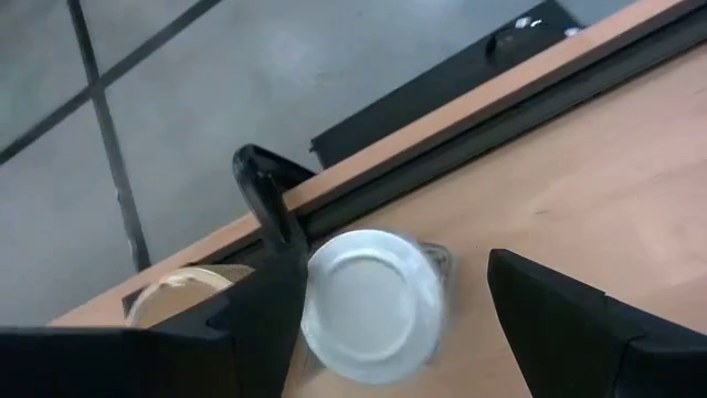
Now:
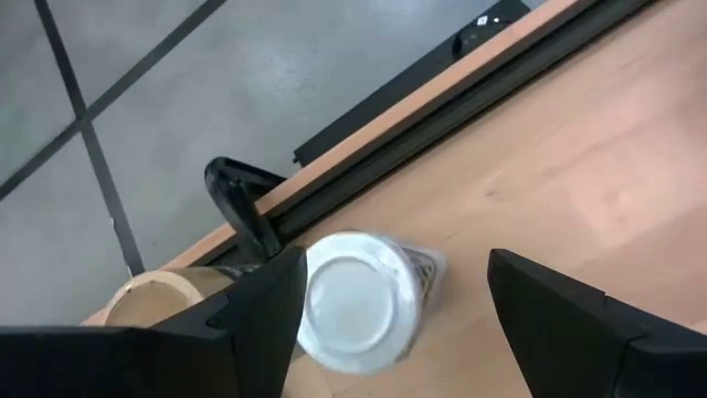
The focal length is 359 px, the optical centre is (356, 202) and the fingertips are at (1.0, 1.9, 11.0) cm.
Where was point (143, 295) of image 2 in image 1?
[173, 292]
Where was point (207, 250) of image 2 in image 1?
[226, 242]
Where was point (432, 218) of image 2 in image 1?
[475, 231]
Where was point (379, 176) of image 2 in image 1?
[419, 183]
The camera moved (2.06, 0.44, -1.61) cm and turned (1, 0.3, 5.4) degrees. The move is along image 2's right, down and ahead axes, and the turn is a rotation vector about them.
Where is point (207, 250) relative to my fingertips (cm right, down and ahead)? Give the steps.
In image 1: (226, 242)
Lens distortion: small
Without the rotation = (226, 242) rotated by (-1, -0.3, -5.4) degrees = (228, 261)
Disparity in x = 228 − 207 = 21 px
Pixels from centre = 228 − 356 = -128 px
Depth = (focal length × move right − pixels from centre × move ahead) ÷ disparity = (359 × 2.06 − (-128) × (-1.61)) ÷ 21 = (739.54 − 206.08) ÷ 21 = 533.46 ÷ 21 = 25.4 cm
Right of the camera ≈ -10.7 cm
Down from the camera ≈ 3.4 cm
From the fingertips = (right, down, depth) − fingertips = (-10.7, 3.4, 25.4) − (1.0, 1.9, 11.0) = (-11.7, 1.5, 14.4) cm
Would the fingertips close on that exact spot? no
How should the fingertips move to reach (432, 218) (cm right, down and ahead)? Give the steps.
In image 1: (475, 231)
Lens distortion: small
Without the rotation = (475, 231) rotated by (-1, -0.3, -5.4) degrees = (476, 226)
Disparity in x = 476 − 432 = 44 px
Pixels from centre = 476 − 356 = 120 px
Depth = (focal length × move right − pixels from centre × move ahead) ÷ disparity = (359 × 2.06 − 120 × (-1.61)) ÷ 44 = (739.54 − (-193.2)) ÷ 44 = 932.74 ÷ 44 = 21.2 cm
Right of the camera = (x − centre x) × depth ÷ focal length = (432 − 356) × 21.2 ÷ 359 = 4.5 cm
Down from the camera = (y − centre y) × depth ÷ focal length = (218 − 202) × 21.2 ÷ 359 = 0.9 cm
From the fingertips = (right, down, depth) − fingertips = (4.5, 0.9, 21.2) − (1.0, 1.9, 11.0) = (3.5, -1.0, 10.2) cm
Would the fingertips close on that exact spot? no
